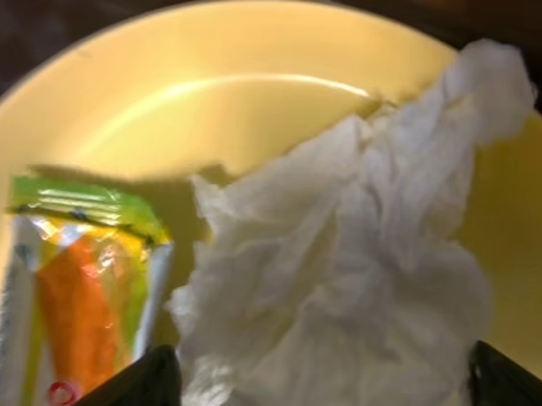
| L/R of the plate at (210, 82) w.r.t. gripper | Left. |
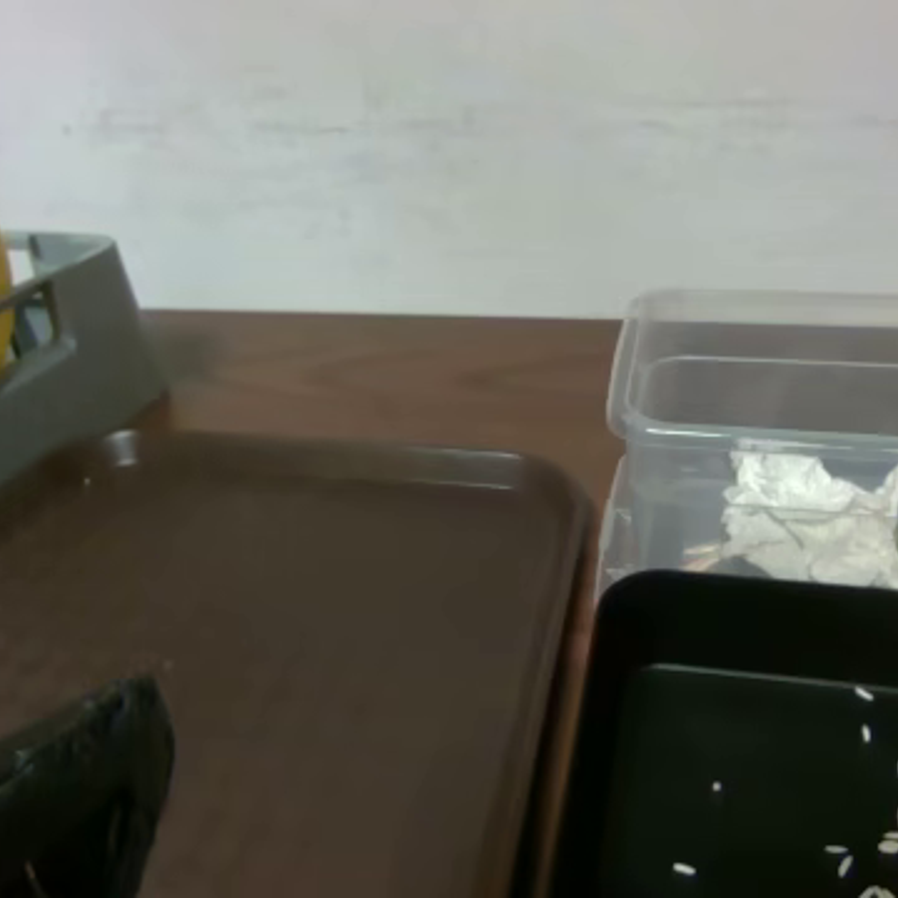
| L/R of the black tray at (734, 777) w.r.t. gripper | Right. |
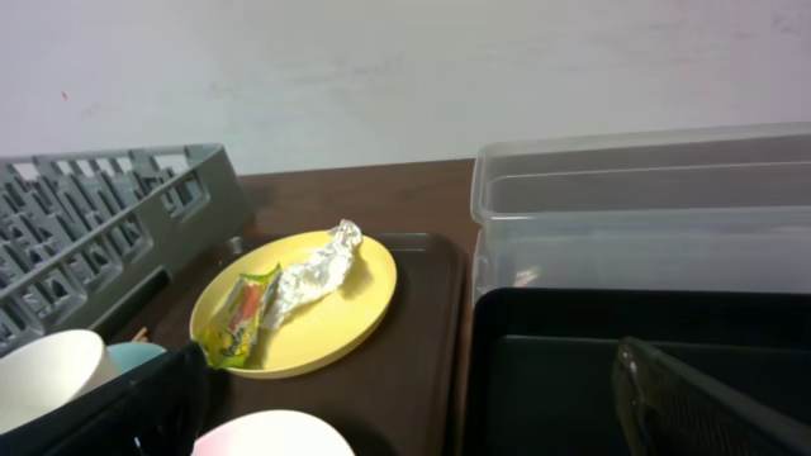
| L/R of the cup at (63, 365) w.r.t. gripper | Left. |
